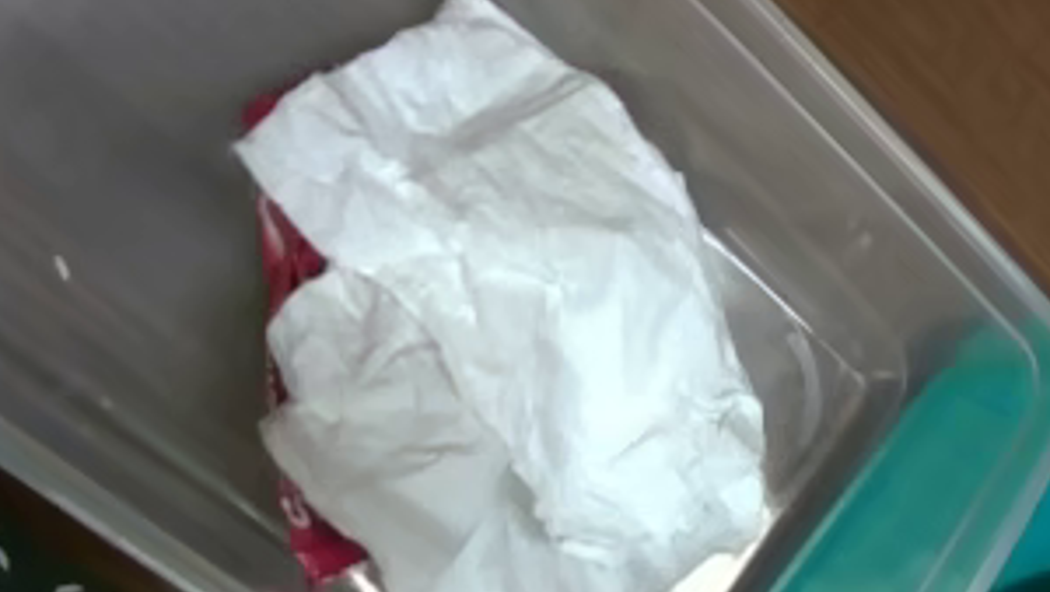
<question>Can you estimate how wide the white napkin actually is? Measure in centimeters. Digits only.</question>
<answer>17.7</answer>
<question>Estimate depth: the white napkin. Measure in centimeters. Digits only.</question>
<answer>30.5</answer>
